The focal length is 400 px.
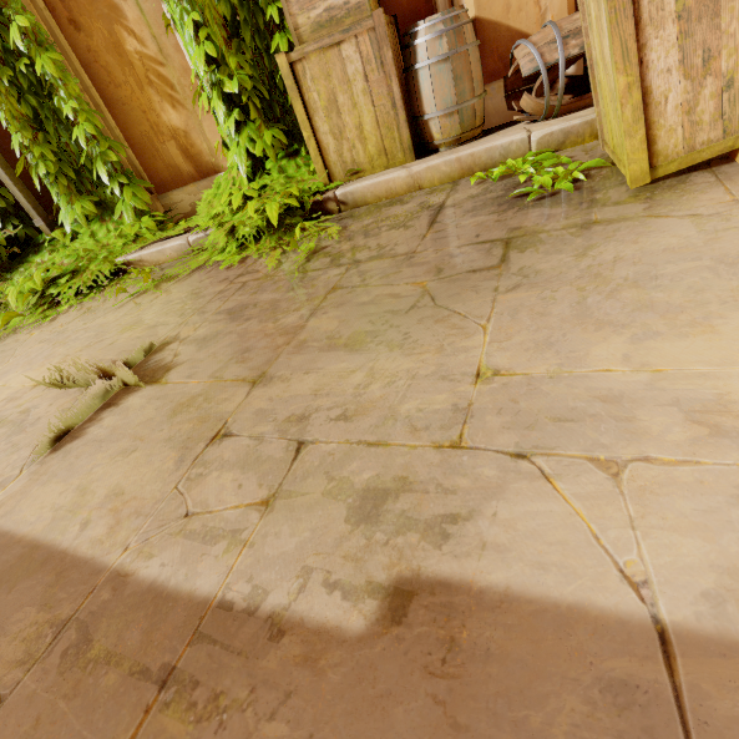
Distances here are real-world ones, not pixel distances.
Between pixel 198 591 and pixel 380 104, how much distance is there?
345cm

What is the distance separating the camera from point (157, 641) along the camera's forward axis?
85cm

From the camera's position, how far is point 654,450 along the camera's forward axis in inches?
33.3

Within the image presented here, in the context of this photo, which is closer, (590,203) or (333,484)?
(333,484)

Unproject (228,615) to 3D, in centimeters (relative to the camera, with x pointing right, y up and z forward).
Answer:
(-30, -53, 85)

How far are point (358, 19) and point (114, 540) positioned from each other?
373 cm

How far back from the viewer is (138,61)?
4.00 meters

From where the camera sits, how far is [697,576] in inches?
25.4

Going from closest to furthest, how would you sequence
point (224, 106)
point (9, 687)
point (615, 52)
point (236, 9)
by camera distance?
point (9, 687) < point (615, 52) < point (236, 9) < point (224, 106)

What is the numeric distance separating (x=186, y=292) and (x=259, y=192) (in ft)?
4.00

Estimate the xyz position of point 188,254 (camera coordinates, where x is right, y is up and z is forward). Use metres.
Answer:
(-1.71, 1.08, 3.82)

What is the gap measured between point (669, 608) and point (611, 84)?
7.54ft

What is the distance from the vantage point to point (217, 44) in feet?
11.0

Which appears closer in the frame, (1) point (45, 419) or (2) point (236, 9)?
(1) point (45, 419)

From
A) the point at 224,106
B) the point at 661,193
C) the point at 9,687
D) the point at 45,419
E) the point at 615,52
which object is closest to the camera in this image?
the point at 9,687

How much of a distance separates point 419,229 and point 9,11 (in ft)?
14.3

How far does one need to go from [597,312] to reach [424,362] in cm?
57

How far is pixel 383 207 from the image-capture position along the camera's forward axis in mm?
3075

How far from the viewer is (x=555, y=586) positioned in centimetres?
70

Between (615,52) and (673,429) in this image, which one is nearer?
(673,429)

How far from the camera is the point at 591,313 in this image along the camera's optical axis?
1282 mm

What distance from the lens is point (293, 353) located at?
1.69 m

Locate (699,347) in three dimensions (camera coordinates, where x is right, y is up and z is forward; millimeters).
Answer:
(859, 58, 1032)
